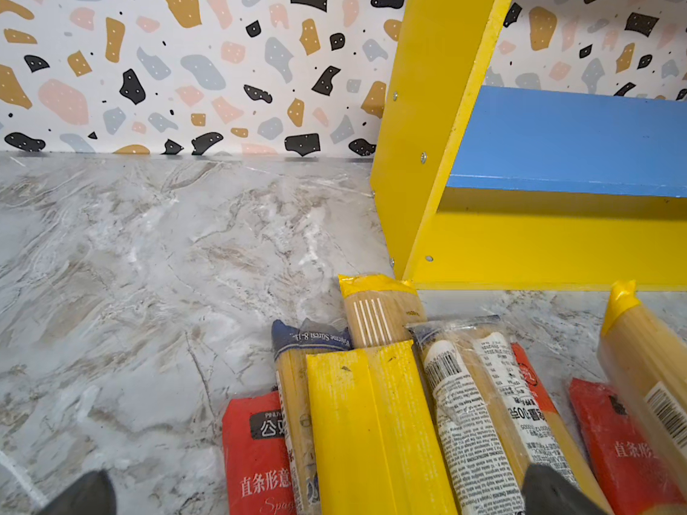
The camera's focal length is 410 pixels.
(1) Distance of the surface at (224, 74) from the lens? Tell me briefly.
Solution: Its depth is about 56.2 cm.
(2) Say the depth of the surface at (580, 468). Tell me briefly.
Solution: I'd estimate 30.1 cm.
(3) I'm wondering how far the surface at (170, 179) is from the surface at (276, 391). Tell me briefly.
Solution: The distance is about 34.5 cm.
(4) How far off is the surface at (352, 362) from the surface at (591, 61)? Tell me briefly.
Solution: It's about 63.2 cm.
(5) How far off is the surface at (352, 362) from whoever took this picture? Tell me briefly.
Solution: Close to 30.7 cm.
